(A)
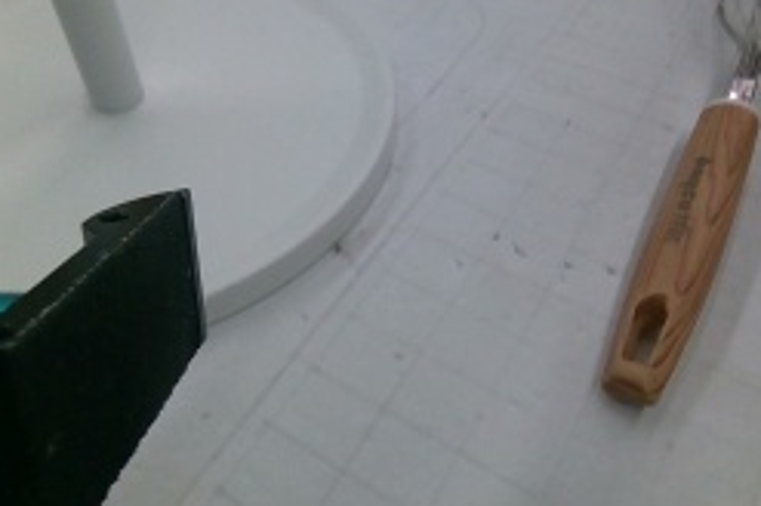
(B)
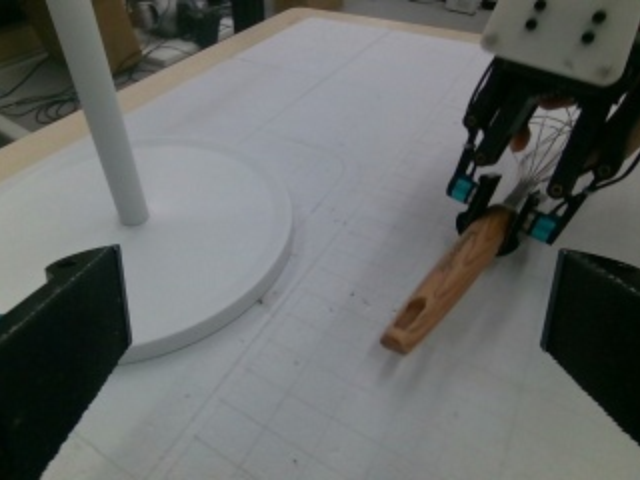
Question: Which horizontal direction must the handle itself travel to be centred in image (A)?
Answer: left

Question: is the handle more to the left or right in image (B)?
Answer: right

